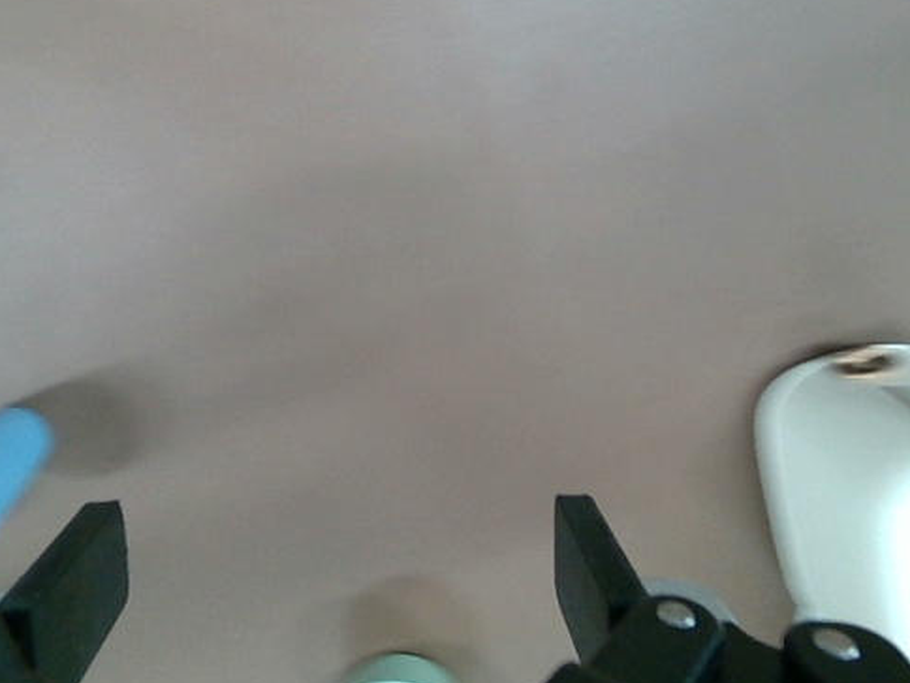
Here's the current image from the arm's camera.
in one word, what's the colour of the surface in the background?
grey

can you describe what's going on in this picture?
two dark gripper jaws stick up from the bottom edge over a mostly empty, plain greyish surface. a white object with rounded corners is partly in view on the right, and the end of something blue pokes in from the left. there's also a pale green rounded thing peeking in at the bottom.

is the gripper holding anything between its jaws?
no, nothing's between them

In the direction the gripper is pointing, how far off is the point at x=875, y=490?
238 mm.

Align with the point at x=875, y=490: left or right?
Right.

